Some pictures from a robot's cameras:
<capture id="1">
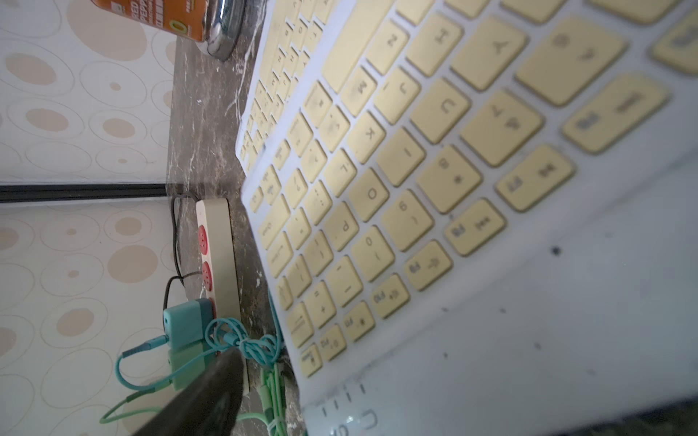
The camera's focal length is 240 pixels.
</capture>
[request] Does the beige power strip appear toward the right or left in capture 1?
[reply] left
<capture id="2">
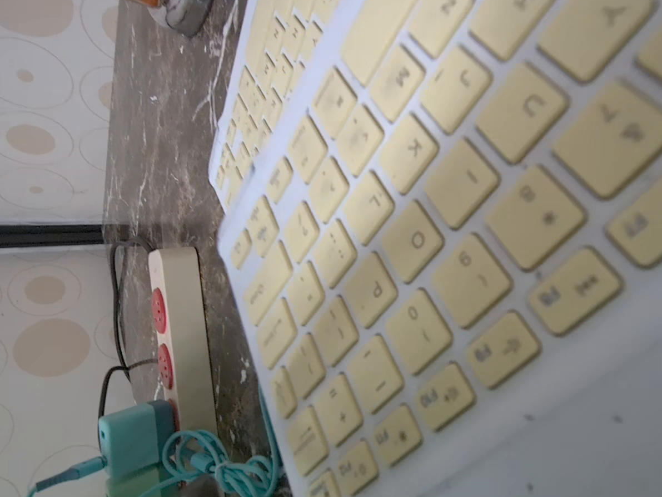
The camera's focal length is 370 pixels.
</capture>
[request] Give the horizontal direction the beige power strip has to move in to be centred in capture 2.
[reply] right
